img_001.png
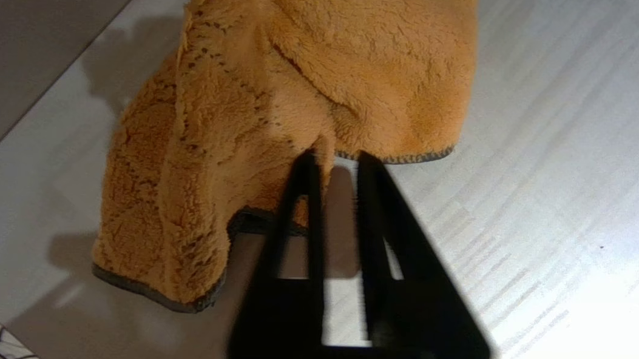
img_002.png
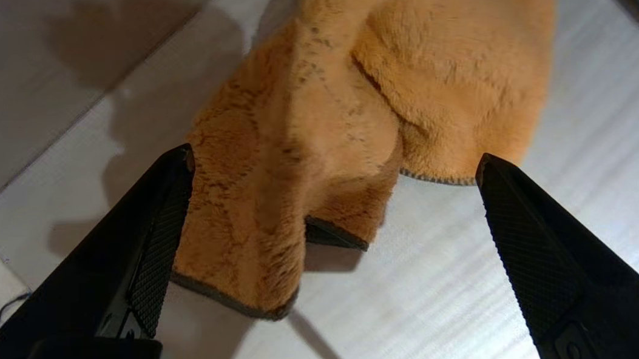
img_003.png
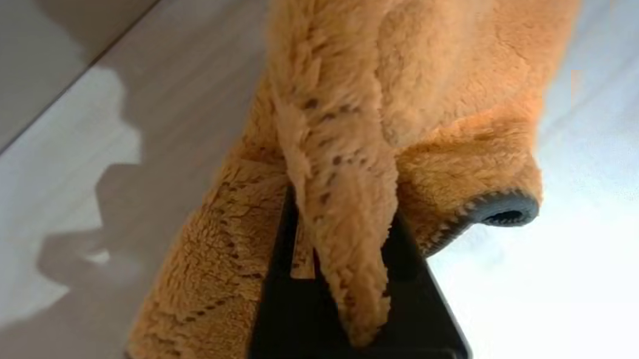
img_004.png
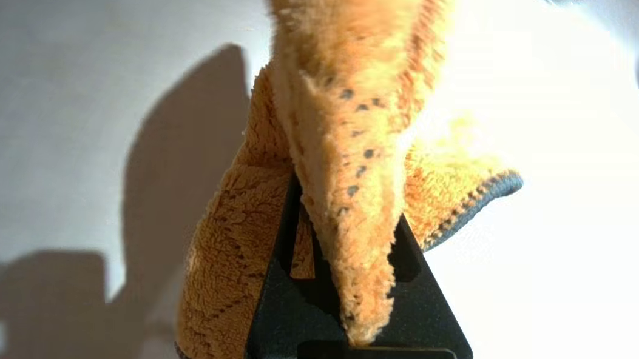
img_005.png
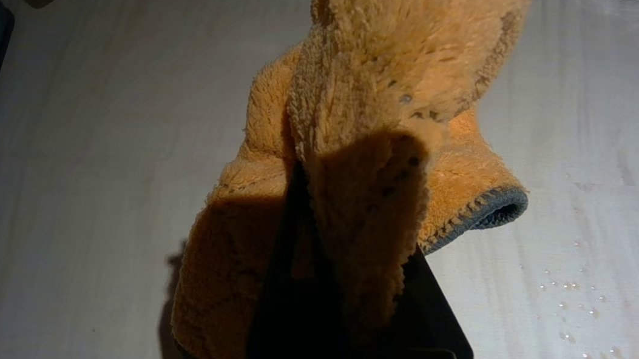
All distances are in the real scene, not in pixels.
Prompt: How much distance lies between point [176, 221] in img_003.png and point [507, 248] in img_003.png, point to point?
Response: The distance is about 120 mm.

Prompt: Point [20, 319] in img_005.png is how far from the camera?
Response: About 199 mm from the camera.

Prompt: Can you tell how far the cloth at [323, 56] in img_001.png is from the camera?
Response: Roughly 149 mm from the viewpoint.

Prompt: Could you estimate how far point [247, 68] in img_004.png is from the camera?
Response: About 319 mm from the camera.

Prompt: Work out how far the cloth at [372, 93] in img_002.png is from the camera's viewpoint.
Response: It's about 155 mm away.

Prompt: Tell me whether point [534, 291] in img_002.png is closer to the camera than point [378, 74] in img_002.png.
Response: Yep.

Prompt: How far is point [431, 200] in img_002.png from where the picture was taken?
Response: It's about 196 mm away.

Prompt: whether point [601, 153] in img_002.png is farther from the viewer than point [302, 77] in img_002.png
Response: Yep.

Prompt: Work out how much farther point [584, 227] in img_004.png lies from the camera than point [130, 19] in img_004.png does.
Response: It's 105 mm farther away.

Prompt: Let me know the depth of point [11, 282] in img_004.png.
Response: Depth: 240 mm.

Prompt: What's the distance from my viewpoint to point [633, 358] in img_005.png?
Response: Roughly 210 mm from the viewpoint.

